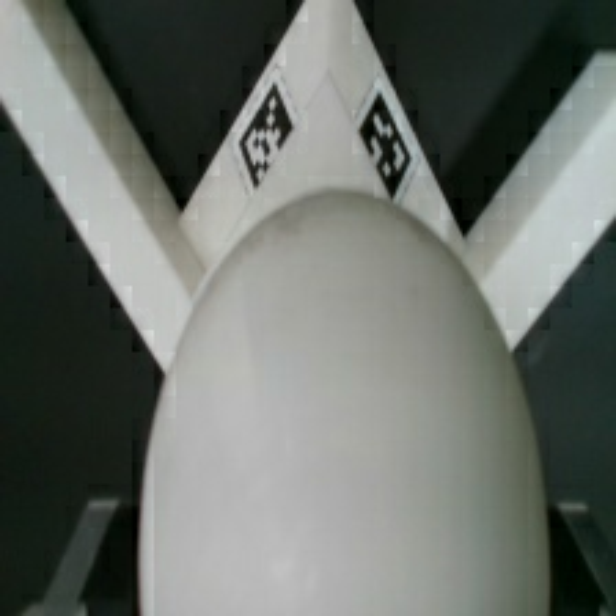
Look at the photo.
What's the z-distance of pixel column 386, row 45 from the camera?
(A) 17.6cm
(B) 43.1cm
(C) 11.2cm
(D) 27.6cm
(A)
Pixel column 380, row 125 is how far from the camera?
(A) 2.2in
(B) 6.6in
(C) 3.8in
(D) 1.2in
(B)
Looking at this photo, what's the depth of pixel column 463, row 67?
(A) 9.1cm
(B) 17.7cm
(B)
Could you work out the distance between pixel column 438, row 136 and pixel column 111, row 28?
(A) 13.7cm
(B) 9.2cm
(A)
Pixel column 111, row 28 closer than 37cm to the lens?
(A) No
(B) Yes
(B)
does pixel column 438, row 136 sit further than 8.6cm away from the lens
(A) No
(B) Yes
(B)
